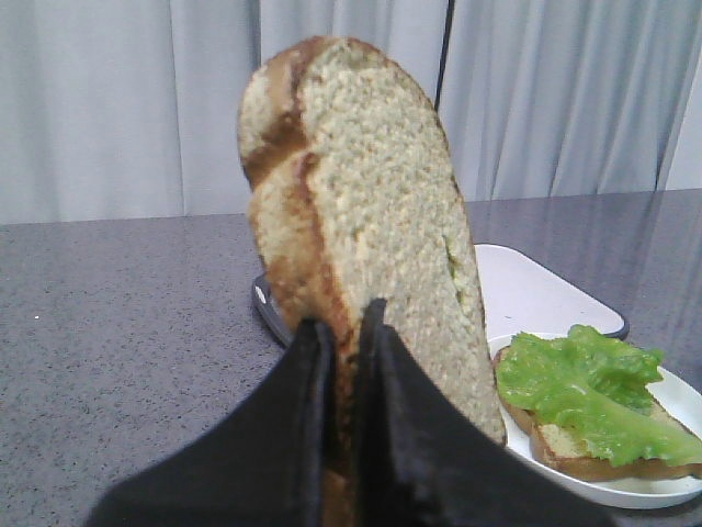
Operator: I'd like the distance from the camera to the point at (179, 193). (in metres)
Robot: 0.796 metres.
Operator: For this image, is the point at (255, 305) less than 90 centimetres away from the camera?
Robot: Yes.
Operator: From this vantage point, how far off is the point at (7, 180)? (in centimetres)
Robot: 71.7 centimetres.
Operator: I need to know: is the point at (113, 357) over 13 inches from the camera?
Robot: Yes.
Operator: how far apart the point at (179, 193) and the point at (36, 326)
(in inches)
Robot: 13.3 inches.
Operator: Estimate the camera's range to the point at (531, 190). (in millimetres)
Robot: 1018 millimetres.
